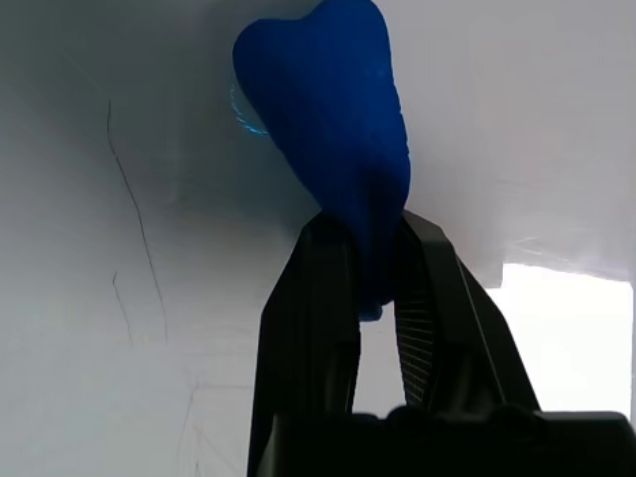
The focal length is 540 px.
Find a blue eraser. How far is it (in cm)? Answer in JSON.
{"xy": [314, 74], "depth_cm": 11.5}
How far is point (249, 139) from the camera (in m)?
0.14
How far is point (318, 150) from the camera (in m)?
0.12
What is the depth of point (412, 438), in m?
0.06
